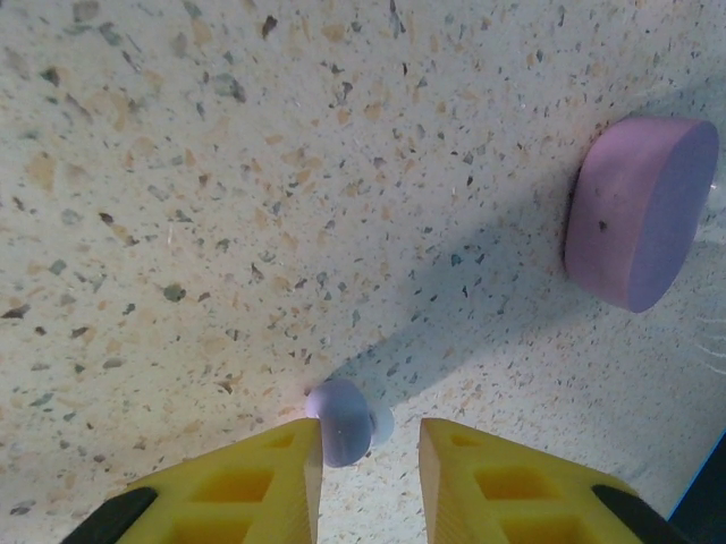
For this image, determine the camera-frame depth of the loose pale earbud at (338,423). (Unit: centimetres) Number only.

10.0

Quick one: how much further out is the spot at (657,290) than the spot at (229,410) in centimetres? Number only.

4.4

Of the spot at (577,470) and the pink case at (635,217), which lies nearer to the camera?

spot at (577,470)

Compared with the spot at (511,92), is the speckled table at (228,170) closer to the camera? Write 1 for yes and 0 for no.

1

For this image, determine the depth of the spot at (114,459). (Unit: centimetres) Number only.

8.4

